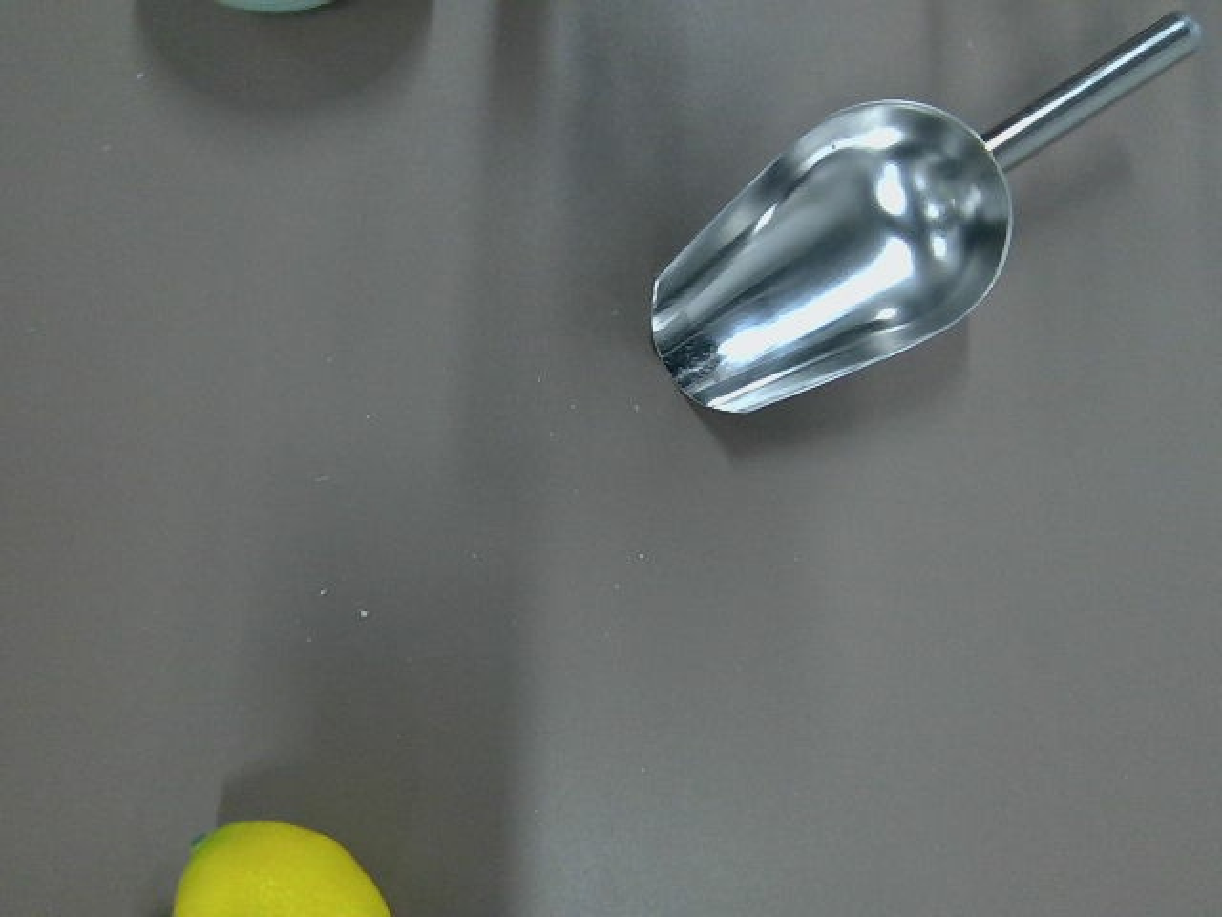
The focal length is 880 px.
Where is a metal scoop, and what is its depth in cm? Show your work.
Position in the image: (867, 239)
Edges: (865, 104), (992, 281)
Apparent size = √((992 − 865)² + (281 − 104)²) = 218 px
True size ≈ 8.8 cm
Distance from the camera = focal length × true size ÷ apparent size = 880 × 8.8 ÷ 218 = 35.5 cm
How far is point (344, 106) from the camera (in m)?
0.391
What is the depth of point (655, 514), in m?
0.371
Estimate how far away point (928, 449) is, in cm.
37.4
